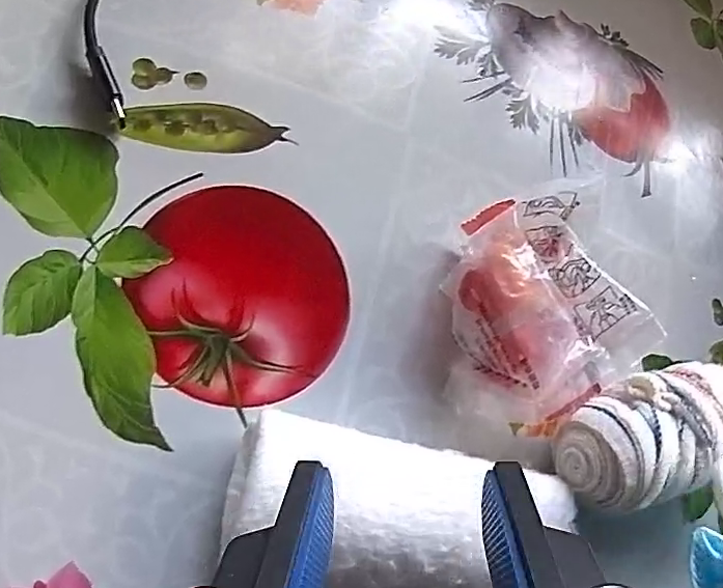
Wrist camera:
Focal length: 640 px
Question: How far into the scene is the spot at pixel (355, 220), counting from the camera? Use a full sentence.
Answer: The camera's distance to the spot at pixel (355, 220) comes out to 206 millimetres.

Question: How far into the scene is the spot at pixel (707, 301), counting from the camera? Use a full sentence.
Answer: The camera's distance to the spot at pixel (707, 301) comes out to 250 millimetres.

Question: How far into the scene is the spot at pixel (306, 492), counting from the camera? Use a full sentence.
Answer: The camera's distance to the spot at pixel (306, 492) comes out to 109 millimetres.

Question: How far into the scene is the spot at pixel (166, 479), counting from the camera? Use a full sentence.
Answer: The camera's distance to the spot at pixel (166, 479) comes out to 168 millimetres.

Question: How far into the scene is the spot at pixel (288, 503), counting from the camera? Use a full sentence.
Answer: The camera's distance to the spot at pixel (288, 503) comes out to 106 millimetres.

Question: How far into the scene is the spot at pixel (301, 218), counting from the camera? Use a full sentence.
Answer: The camera's distance to the spot at pixel (301, 218) comes out to 200 millimetres.

